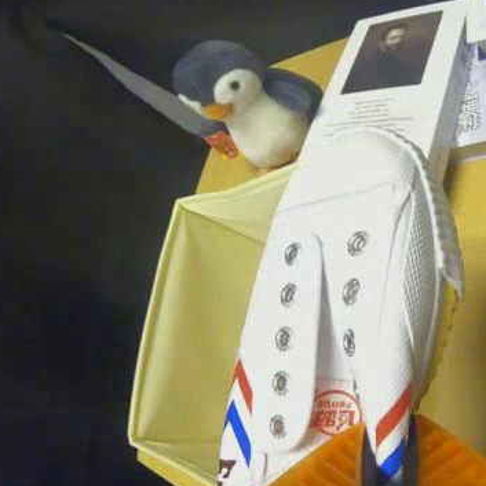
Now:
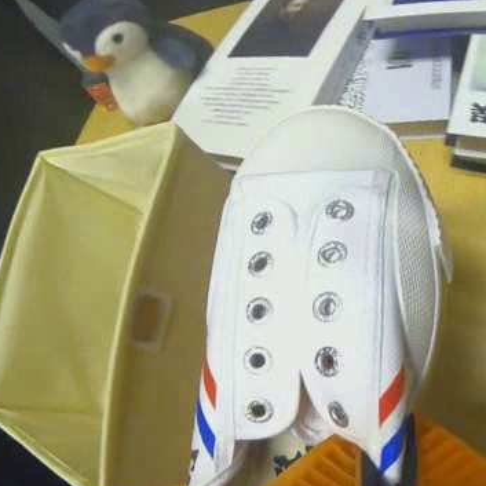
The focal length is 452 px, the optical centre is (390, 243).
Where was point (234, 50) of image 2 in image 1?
[345, 86]
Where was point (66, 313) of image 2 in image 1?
[219, 344]
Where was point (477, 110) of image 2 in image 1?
out of view
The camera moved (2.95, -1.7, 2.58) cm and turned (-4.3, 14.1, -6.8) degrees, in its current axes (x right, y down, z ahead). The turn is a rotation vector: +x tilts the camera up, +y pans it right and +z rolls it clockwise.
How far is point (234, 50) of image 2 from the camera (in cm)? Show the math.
In image 1: (345, 86)
Lens distortion: too large to triangulate
Depth by eye ≈ 44.2 cm
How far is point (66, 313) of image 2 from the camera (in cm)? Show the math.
In image 1: (219, 344)
Lens distortion: too large to triangulate
Depth by eye ≈ 36.2 cm
